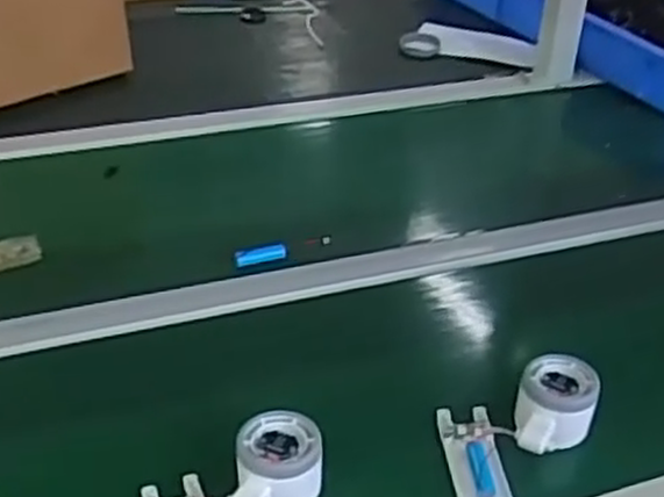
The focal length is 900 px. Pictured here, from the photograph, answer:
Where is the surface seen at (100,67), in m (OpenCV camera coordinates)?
(-0.283, -0.218, 1.158)

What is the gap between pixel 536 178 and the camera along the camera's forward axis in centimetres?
132.8

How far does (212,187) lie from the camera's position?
3.416ft

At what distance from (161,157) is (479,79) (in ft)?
1.641

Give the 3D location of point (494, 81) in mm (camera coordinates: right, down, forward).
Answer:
(229, -230, 1280)

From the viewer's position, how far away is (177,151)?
3.365 feet

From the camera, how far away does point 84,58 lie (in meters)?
1.142

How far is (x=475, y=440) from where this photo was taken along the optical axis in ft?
2.179

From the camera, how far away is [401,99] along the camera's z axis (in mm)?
1324

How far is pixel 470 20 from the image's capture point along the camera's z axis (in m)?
1.482

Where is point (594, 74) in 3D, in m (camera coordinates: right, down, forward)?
(0.352, -0.229, 1.216)

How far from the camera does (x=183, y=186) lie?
1030mm

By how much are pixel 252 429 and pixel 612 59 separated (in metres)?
0.805

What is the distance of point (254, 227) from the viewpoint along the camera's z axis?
3.464ft
